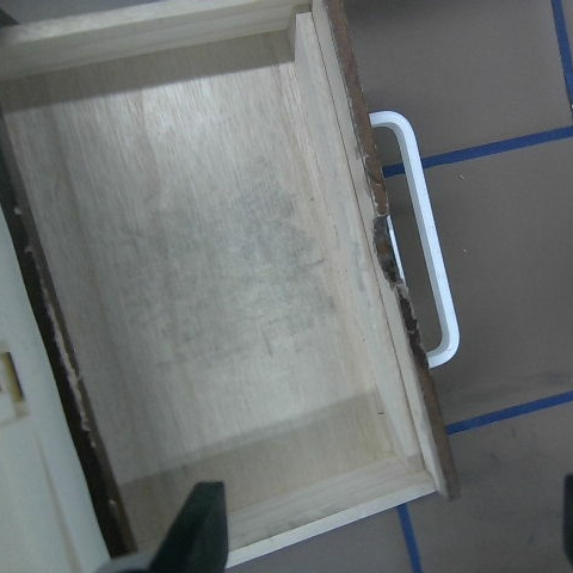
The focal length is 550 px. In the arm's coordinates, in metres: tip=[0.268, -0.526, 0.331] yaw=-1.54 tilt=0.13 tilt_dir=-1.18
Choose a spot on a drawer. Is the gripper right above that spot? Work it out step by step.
Drawer: pixel (195, 182)
Spot straight below the gripper: (330, 356)
Error right in the image ~ -0.084 m
Error up in the image ~ 0.117 m
Image right, in the arm's axes = (cos(yaw), sin(yaw)) = (cos(-1.54), sin(-1.54)) = (0.031, -1.000)
Image up, in the arm's axes = (-sin(yaw), cos(yaw)) = (1.000, 0.031)
Move = error right * image right + error up * image up = -0.084 * (0.031, -1.000) + 0.117 * (1.000, 0.031) = (0.114, 0.088) m
Target = tip + move = (0.268, -0.526) + (0.114, 0.088) = (0.382, -0.438) m
Distance to move = sqrt(0.114**2 + 0.088**2) = 0.144 m
Lined up (within 0.02 m)? 0.144 >= 0.02, so no
